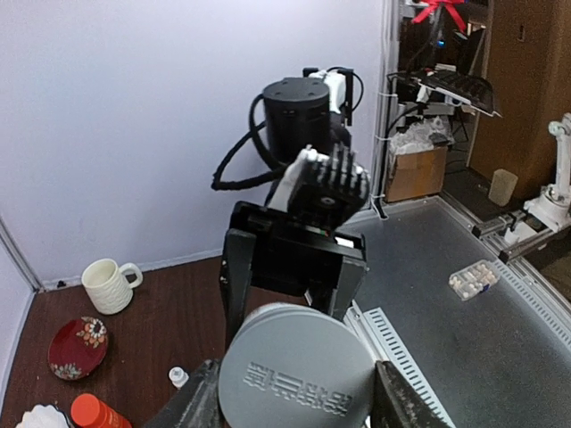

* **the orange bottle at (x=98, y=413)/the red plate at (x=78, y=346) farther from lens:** red plate
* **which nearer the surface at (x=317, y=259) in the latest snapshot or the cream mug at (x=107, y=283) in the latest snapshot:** surface at (x=317, y=259) in the latest snapshot
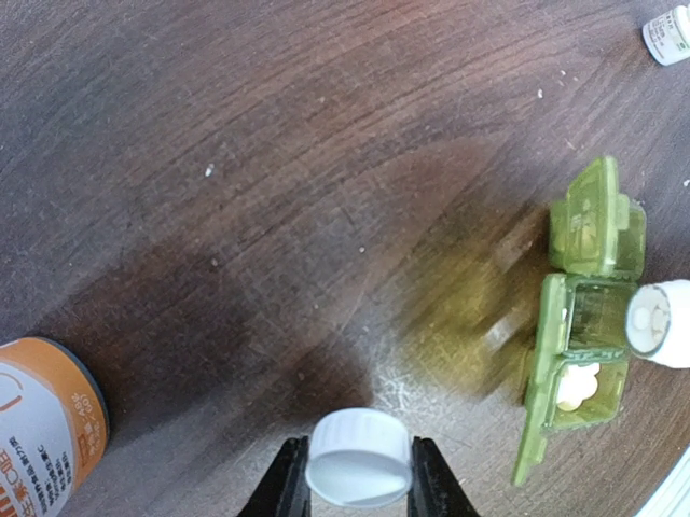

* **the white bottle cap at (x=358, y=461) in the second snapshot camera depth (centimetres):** 7.9
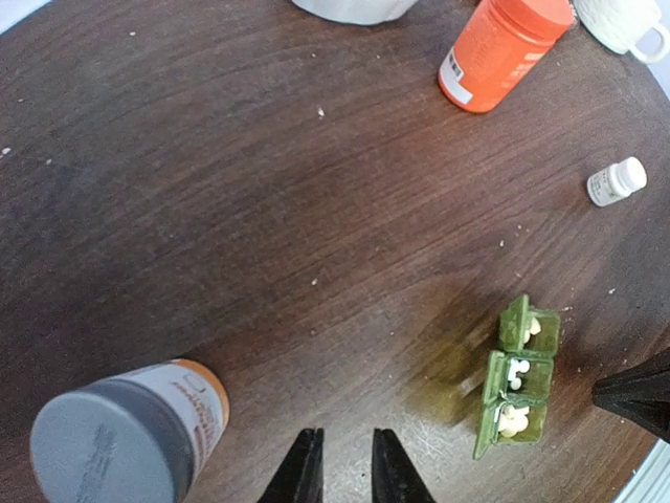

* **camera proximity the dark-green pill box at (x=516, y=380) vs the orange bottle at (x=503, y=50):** orange bottle
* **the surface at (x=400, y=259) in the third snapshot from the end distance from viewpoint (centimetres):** 66.9
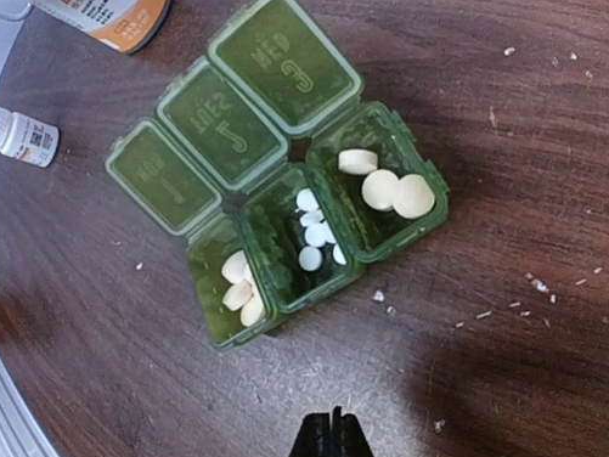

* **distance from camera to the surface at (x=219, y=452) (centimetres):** 14.8
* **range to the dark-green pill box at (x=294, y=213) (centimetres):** 13.9
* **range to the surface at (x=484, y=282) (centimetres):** 10.9
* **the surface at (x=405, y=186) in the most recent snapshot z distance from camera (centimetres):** 11.3
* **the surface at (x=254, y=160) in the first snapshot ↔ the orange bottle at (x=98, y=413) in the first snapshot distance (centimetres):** 58.3
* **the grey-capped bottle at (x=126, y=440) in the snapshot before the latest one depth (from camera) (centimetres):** 7.5
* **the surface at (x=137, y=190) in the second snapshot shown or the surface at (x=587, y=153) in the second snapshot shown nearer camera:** surface at (x=137, y=190) in the second snapshot shown
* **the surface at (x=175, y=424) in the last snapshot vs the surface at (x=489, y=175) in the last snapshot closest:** surface at (x=489, y=175) in the last snapshot
